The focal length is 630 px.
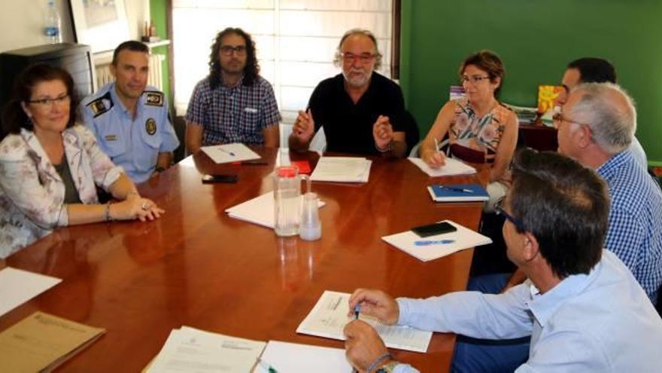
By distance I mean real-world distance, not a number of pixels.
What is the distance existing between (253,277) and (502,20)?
3.18m

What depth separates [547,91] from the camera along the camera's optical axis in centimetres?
419

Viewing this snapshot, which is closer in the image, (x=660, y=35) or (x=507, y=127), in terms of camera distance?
(x=507, y=127)

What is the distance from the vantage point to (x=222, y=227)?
2.02 m

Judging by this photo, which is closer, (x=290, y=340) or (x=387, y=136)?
(x=290, y=340)

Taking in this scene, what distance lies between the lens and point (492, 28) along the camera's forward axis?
4.23 metres

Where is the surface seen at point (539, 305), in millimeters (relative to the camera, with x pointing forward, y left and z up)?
(1304, -434, -247)

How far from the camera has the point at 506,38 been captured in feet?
13.9

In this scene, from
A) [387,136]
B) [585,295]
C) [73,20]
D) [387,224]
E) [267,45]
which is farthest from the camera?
[267,45]

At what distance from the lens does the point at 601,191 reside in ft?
4.15

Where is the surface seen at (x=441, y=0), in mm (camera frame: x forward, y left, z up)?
(4273, -756, 1266)

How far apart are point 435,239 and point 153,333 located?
91 cm

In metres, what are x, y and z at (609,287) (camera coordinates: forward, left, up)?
(1.24, -0.55, -0.20)

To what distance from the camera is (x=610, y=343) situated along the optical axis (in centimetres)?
116

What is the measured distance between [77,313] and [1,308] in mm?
183

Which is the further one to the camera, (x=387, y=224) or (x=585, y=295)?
(x=387, y=224)

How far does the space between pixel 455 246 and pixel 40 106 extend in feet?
4.90

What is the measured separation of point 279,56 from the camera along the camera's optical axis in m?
4.68

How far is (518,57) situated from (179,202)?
285 cm

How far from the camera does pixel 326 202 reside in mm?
2293

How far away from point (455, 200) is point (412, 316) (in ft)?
3.07

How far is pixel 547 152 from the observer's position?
4.73 ft

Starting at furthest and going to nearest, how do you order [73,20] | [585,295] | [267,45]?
[267,45], [73,20], [585,295]
